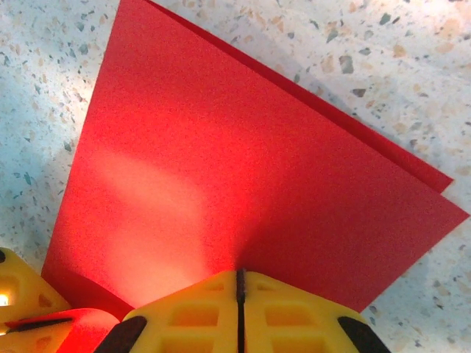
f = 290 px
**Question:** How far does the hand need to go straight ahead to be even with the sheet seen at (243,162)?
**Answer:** approximately 0.3 inches

